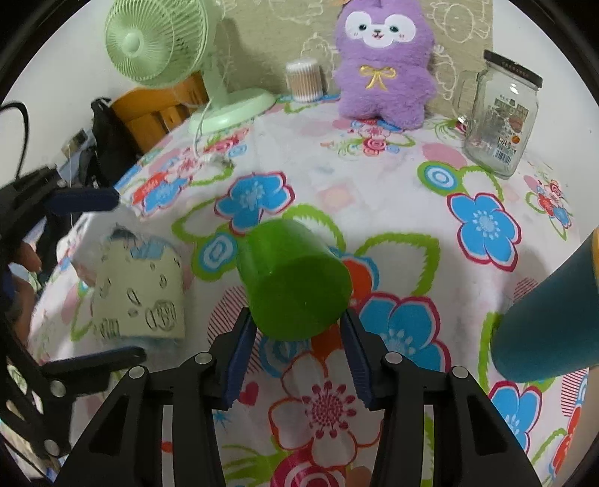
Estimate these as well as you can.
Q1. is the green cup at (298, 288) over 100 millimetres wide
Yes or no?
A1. no

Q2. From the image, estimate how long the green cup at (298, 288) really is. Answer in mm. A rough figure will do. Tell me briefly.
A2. Around 64 millimetres, longest side.

